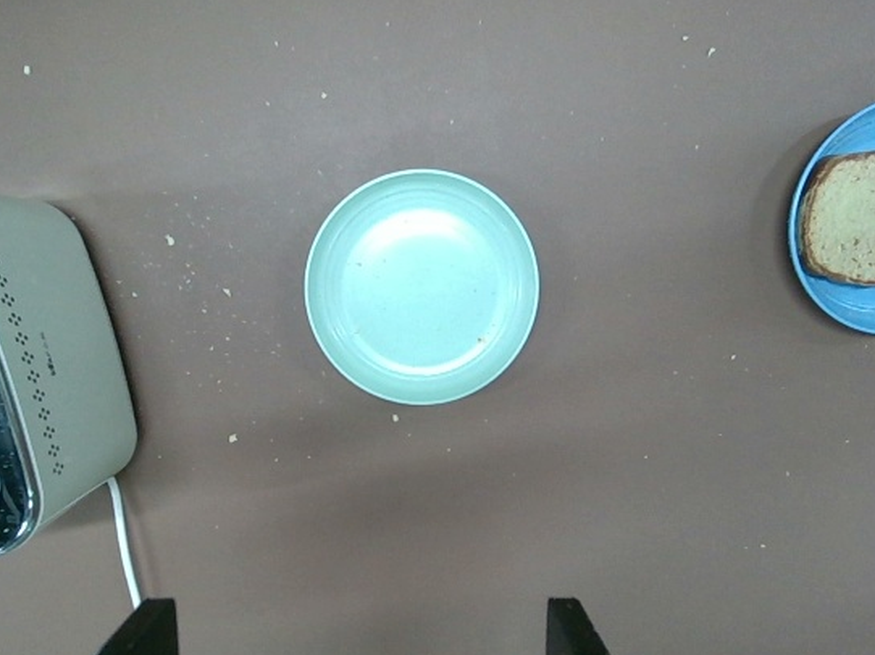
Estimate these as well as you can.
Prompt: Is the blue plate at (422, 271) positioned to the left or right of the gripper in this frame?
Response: right

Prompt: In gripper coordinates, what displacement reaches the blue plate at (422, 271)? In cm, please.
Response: 2.5 centimetres to the right, then 11.7 centimetres up, then 39.3 centimetres forward

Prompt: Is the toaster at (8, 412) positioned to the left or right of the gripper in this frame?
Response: left

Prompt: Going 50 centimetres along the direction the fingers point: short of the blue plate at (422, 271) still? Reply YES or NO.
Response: NO

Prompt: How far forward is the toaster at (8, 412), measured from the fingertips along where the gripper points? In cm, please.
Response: roughly 23.1 centimetres

